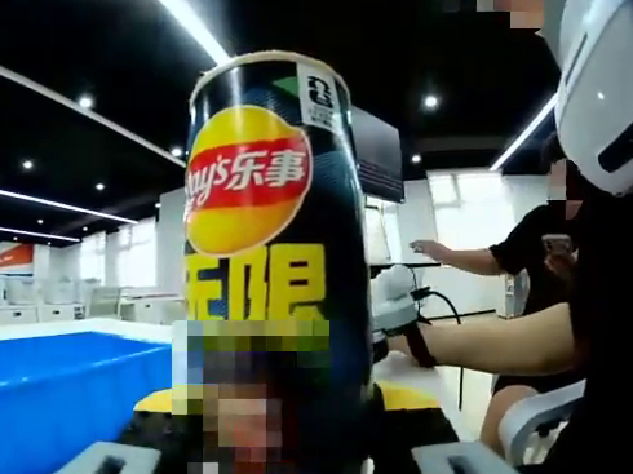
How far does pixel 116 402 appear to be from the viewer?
141 mm

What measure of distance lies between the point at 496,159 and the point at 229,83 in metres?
5.048

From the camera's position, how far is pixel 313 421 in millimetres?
61

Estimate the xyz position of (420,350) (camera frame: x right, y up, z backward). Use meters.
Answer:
(0.136, -0.141, -0.309)

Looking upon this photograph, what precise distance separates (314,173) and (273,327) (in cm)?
4.2

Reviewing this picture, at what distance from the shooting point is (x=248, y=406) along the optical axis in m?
0.060

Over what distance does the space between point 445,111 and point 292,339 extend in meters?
3.701

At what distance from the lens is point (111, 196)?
13.207 feet

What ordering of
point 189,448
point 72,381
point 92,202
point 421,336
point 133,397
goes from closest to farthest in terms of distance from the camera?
point 189,448
point 72,381
point 133,397
point 421,336
point 92,202

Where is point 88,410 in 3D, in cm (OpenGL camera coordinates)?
(-15.9, -12.1, -11.1)

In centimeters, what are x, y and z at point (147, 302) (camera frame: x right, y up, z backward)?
(-188.7, -72.3, -258.1)

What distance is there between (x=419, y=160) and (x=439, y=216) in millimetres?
993

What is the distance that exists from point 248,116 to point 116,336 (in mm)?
313

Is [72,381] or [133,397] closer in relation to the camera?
[72,381]

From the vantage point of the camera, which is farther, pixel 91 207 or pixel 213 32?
pixel 91 207

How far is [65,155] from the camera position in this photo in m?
2.514

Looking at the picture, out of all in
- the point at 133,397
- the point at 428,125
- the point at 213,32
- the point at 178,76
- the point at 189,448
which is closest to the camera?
the point at 189,448

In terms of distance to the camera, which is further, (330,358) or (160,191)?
(160,191)

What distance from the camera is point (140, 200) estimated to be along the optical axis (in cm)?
445.6

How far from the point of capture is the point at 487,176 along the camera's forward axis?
421.3 cm

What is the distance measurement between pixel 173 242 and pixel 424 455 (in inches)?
187.82

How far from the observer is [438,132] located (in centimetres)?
339.8

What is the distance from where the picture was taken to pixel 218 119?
0.071m
